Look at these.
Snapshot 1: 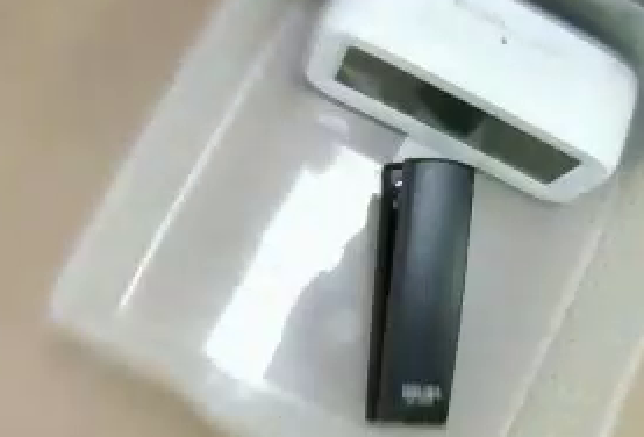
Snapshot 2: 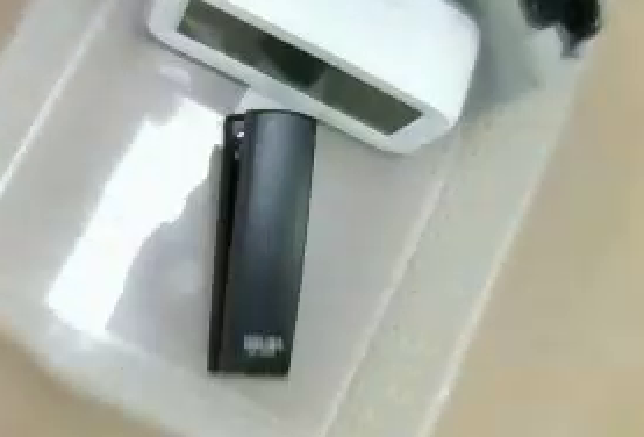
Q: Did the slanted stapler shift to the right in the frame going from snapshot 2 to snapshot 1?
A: yes
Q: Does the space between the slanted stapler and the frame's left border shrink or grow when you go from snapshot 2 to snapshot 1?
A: grow
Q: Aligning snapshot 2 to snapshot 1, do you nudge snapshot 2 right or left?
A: right
